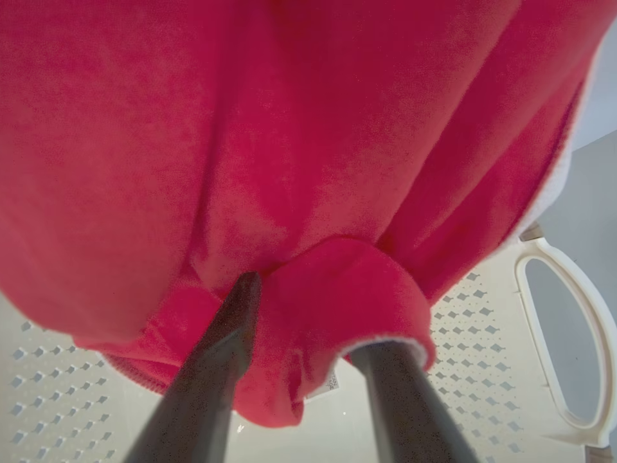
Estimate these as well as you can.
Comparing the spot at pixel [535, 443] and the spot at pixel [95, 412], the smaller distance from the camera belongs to the spot at pixel [535, 443].
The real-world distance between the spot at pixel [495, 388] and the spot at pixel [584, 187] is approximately 0.427 metres.
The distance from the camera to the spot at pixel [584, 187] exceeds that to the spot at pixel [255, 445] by 0.216 metres.
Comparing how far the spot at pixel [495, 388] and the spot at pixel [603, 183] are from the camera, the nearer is the spot at pixel [495, 388].
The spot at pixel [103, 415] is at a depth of 0.214 metres.
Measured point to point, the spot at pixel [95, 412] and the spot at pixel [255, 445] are 0.121 metres apart.
